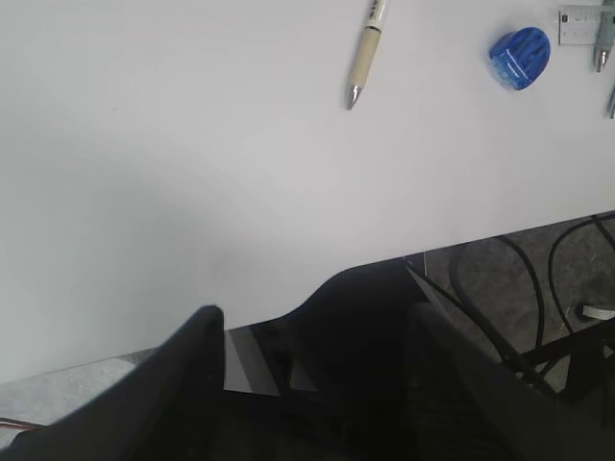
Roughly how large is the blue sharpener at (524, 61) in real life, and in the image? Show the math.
Real size ≈ 3.9 cm
Endpoints: (504, 35), (537, 77)
Size in the image = √((537 − 504)² + (77 − 35)²) = 53 px
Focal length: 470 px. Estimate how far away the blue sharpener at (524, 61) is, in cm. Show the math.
Depth = focal length × real size ÷ size in the image = 470 × 3.9 ÷ 53 = 34.6 cm
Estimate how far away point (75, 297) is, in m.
0.292
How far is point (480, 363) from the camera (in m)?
0.089
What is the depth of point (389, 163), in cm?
33.9
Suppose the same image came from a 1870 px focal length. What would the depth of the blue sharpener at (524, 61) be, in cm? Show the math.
Depth = focal length × real size ÷ size in the image = 1870 × 3.9 ÷ 53 = 137.6 cm
